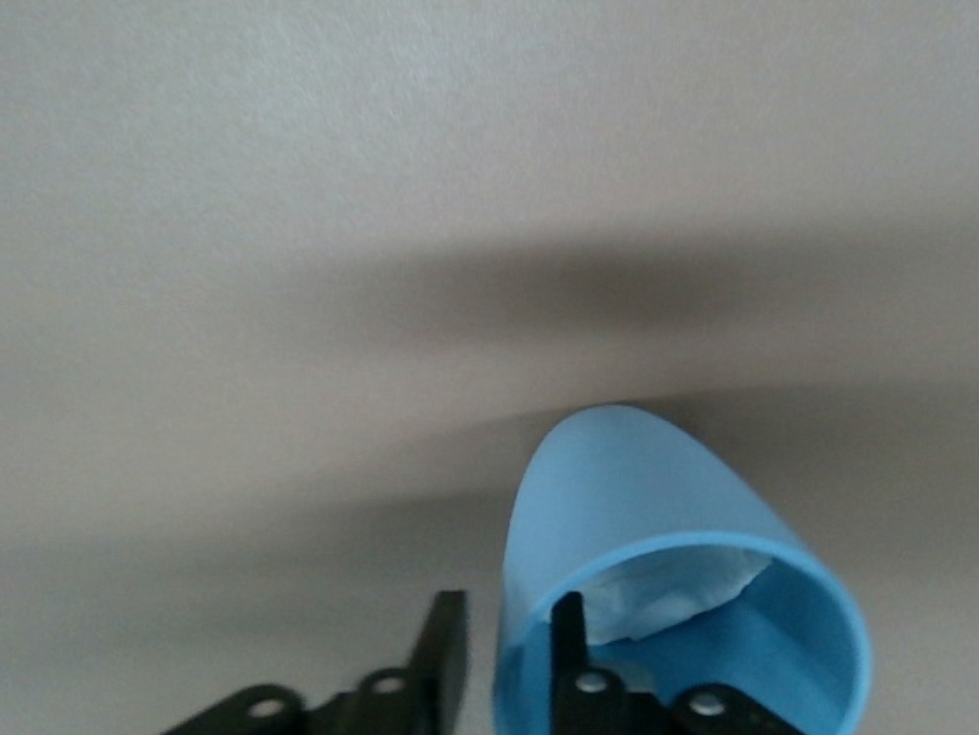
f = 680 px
To face the paler blue cup at x=620, y=486 head-on, the hand should translate 27 millimetres to the right and 37 millimetres up.
